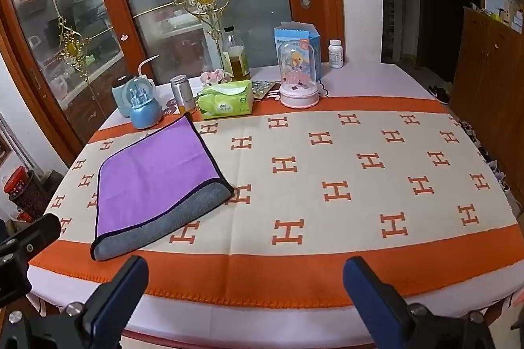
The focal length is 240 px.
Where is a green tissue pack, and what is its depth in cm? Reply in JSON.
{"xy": [232, 98], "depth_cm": 58.1}
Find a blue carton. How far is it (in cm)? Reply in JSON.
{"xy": [292, 31], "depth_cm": 59.2}
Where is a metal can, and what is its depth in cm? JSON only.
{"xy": [181, 90], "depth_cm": 62.7}
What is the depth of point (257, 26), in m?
0.779
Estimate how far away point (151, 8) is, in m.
0.706
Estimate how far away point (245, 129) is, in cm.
57.7
